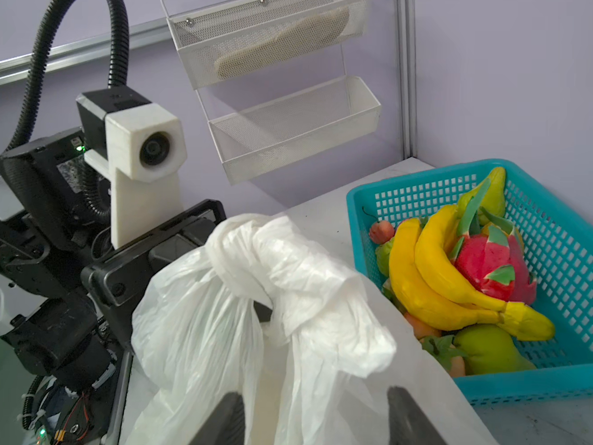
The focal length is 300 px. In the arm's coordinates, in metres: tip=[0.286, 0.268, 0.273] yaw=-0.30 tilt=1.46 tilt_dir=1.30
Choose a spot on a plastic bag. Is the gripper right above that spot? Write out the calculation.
Plastic bag: pixel (312, 367)
Where the gripper would land: (314, 420)
Offset right in the image ≈ 0.001 m
Offset up in the image ≈ 0.015 m
Image right, in the arm's axes = (cos(yaw), sin(yaw)) = (cos(-0.30), sin(-0.30)) = (0.955, -0.296)
Image up, in the arm's axes = (-sin(yaw), cos(yaw)) = (0.296, 0.955)
Move = offset right * image right + offset up * image up = 0.001 * (0.955, -0.296) + 0.015 * (0.296, 0.955) = (0.005, 0.014) m
Target = tip + move = (0.286, 0.268) + (0.005, 0.014) = (0.291, 0.282) m
Distance to move = sqrt(0.005^2 + 0.014^2) = 0.015 m
Lined up (within 0.02 m)? 0.015 < 0.02, so yes
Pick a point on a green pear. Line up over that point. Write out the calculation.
Green pear: pixel (485, 340)
Where the gripper would land: (314, 420)
Offset right in the image ≈ 0.141 m
Offset up in the image ≈ 0.141 m
Image right, in the arm's axes = (cos(yaw), sin(yaw)) = (cos(-0.30), sin(-0.30)) = (0.955, -0.296)
Image up, in the arm's axes = (-sin(yaw), cos(yaw)) = (0.296, 0.955)
Move = offset right * image right + offset up * image up = 0.141 * (0.955, -0.296) + 0.141 * (0.296, 0.955) = (0.176, 0.093) m
Target = tip + move = (0.286, 0.268) + (0.176, 0.093) = (0.462, 0.361) m
Distance to move = sqrt(0.176^2 + 0.093^2) = 0.199 m
Already lined up (within 0.02 m)? 0.199 >= 0.02, so no
